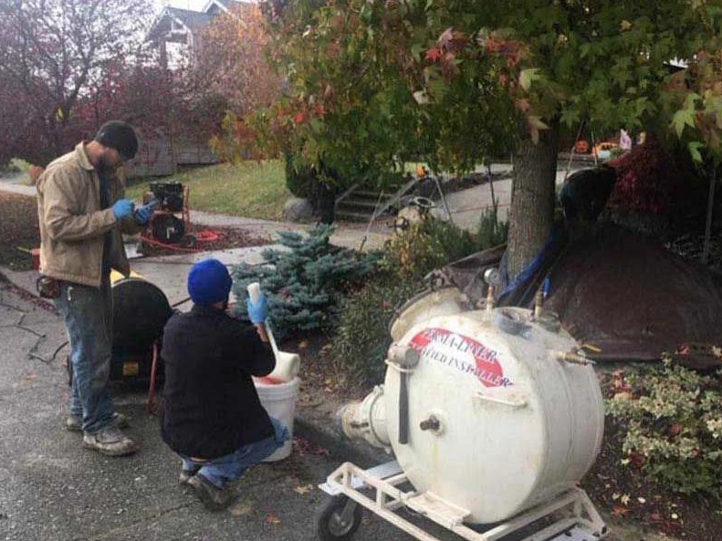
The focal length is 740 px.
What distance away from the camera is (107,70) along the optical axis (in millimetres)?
10872

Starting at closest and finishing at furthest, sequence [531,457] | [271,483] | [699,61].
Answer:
[531,457] < [699,61] < [271,483]

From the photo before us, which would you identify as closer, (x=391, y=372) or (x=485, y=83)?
(x=391, y=372)

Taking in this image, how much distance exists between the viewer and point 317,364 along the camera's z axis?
17.5 ft

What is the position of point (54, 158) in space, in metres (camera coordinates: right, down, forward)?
(-4.57, -1.67, 11.10)

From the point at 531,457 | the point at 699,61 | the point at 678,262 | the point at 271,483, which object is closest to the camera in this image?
the point at 531,457

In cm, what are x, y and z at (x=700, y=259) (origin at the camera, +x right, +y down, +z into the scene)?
(330, -11, 716)

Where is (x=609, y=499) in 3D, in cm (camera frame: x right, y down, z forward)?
(115, 106, 342)

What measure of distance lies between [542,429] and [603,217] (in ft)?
18.6

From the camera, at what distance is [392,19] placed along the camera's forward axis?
127 inches

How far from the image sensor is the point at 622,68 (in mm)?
3313

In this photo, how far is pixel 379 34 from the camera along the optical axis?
327cm

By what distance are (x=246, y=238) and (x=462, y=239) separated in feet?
20.5

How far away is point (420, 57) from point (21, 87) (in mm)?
8869

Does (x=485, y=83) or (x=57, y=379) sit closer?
(x=485, y=83)

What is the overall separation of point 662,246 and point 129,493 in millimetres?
3677

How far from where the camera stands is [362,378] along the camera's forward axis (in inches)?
190

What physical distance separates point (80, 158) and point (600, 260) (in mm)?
3259

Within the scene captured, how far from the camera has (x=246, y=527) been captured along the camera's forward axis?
3.48 metres

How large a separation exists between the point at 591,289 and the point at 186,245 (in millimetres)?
7663

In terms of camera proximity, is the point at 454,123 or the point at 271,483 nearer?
the point at 271,483

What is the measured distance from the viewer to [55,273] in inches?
163

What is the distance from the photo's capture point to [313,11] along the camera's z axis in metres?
4.02
